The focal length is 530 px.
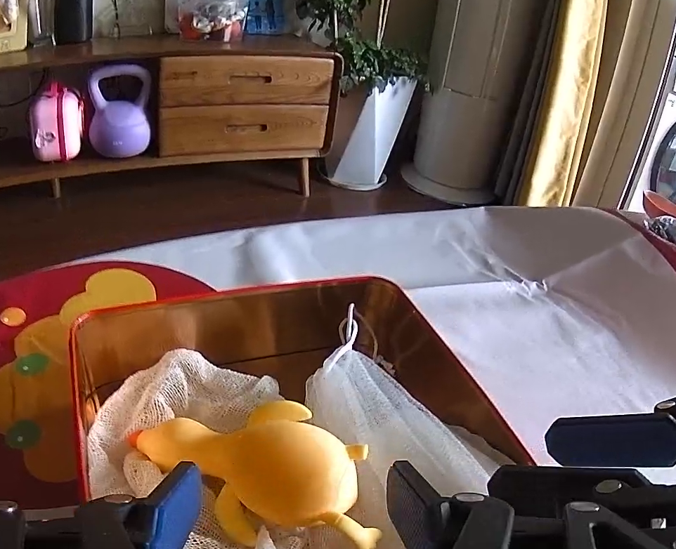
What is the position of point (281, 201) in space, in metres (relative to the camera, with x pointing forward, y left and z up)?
(1.586, 0.169, 0.223)

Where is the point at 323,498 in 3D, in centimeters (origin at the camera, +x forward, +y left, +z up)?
(17.9, 0.4, -8.1)

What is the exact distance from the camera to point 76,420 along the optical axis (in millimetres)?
181

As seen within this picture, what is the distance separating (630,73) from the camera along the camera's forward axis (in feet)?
4.680

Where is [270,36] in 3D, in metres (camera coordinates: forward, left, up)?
(1.518, 0.193, 0.749)

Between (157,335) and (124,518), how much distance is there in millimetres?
185

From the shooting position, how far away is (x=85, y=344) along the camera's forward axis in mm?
240

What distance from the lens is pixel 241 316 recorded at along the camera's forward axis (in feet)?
0.913

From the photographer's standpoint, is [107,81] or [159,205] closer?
[107,81]

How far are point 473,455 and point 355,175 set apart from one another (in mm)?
1553

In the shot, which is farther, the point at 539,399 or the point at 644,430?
the point at 539,399

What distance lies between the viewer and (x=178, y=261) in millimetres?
391

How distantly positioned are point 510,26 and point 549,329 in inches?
54.77

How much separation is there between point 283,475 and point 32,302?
24.7cm

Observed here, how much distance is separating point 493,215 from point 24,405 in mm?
463

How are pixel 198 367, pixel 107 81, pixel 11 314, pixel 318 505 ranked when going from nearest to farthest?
1. pixel 318 505
2. pixel 198 367
3. pixel 11 314
4. pixel 107 81

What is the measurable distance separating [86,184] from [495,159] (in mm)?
1336

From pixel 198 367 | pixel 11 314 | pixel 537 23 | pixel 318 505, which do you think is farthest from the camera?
pixel 537 23

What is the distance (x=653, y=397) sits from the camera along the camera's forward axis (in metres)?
0.345

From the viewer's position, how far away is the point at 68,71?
1.253m

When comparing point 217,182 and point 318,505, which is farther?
point 217,182

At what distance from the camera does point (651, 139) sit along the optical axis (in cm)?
159.1

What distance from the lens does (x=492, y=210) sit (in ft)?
1.779
